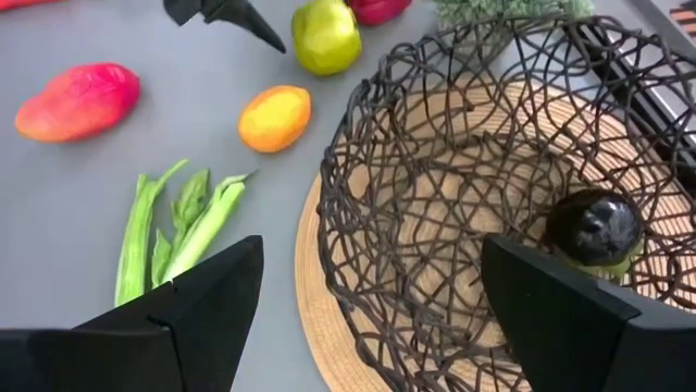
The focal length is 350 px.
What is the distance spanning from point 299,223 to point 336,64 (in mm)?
165

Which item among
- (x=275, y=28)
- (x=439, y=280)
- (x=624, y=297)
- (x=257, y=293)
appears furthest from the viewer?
(x=275, y=28)

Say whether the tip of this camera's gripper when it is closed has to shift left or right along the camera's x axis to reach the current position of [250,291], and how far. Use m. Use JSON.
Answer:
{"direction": "left", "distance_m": 0.036}

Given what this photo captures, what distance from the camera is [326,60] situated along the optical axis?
0.353 metres

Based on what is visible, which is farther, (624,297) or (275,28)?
(275,28)

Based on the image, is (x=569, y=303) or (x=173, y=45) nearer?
(x=569, y=303)

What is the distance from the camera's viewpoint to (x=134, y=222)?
32.4 cm

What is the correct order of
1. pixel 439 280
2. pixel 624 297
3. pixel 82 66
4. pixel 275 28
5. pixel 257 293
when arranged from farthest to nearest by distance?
pixel 275 28, pixel 82 66, pixel 439 280, pixel 257 293, pixel 624 297

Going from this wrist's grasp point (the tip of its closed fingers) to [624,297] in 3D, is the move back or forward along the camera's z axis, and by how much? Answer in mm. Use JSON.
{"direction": "back", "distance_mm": 41}

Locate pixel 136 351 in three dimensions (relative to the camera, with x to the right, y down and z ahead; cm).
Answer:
(-3.0, 2.3, 5.0)

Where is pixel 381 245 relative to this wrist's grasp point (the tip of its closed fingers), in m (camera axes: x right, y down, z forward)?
(0.021, 0.029, 0.209)

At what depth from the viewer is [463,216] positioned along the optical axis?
0.323 metres

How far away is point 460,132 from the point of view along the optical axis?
34.2cm

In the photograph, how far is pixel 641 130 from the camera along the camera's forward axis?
1.089ft

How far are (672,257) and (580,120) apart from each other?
0.133m

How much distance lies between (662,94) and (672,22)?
144.0 cm

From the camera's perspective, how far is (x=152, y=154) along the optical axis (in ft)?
1.227

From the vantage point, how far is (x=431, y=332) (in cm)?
28.9

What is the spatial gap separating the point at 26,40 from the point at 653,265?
711mm

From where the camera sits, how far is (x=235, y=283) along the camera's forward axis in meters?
0.083

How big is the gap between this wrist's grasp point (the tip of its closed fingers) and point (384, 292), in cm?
20.2

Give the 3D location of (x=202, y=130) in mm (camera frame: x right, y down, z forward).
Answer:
(-153, -67, 379)

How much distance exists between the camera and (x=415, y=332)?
11.22 inches

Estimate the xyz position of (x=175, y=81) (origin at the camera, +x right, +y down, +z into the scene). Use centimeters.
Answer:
(-19.4, -12.7, 40.2)

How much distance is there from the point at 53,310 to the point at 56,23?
0.357 m

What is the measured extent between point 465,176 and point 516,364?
0.533 ft

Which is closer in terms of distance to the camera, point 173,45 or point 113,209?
point 113,209
